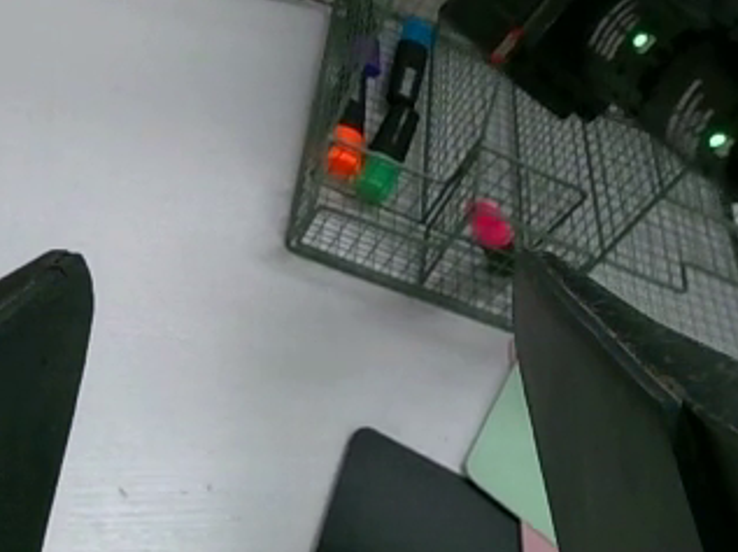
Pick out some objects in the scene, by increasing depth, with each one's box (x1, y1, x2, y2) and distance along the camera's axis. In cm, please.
- green cutting board: [466, 368, 554, 543]; 53.0 cm
- pink object: [468, 198, 515, 252]; 57.0 cm
- orange and black marker: [326, 70, 368, 182]; 63.3 cm

